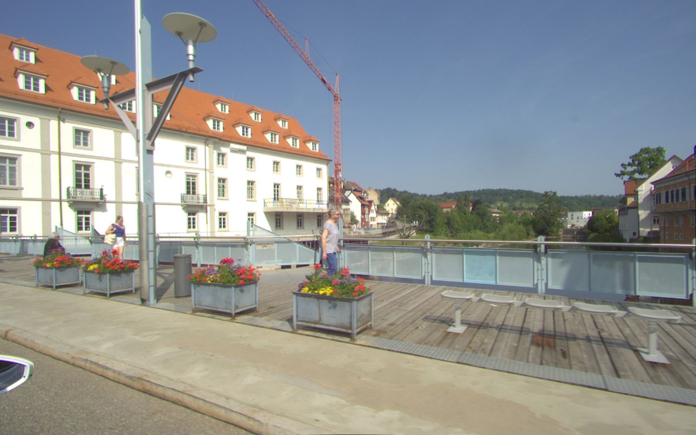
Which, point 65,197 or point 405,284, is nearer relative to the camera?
point 405,284

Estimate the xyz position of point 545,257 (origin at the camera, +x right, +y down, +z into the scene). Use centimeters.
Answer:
(381, 63, 688)

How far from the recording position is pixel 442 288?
7.57 metres

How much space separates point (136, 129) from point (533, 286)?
318 inches

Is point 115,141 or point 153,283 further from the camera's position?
point 115,141

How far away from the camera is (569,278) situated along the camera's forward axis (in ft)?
22.0

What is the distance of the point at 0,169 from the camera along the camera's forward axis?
25.4 meters

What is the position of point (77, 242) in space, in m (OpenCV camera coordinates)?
(-12.94, 0.83, 16.97)

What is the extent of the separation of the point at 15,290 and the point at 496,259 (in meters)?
10.4

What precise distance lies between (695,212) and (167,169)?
61887 mm

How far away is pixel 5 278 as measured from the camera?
31.5 ft

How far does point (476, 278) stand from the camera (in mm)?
7510

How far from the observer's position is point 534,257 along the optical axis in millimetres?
6987

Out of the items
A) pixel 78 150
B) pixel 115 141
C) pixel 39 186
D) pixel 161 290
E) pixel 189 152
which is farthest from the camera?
pixel 189 152

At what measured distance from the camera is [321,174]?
50959mm

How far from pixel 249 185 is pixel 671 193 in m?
57.4

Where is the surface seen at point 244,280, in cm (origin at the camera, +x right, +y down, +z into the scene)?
(-155, 80, 529)

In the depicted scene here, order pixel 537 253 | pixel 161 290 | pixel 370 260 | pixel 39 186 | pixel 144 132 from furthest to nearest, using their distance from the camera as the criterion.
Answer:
1. pixel 39 186
2. pixel 370 260
3. pixel 161 290
4. pixel 537 253
5. pixel 144 132

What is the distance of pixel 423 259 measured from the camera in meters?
8.05

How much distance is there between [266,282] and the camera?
8.47 m

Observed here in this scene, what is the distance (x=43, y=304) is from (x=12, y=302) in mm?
817

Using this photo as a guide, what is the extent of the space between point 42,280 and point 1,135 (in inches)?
1006

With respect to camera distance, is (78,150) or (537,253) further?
(78,150)
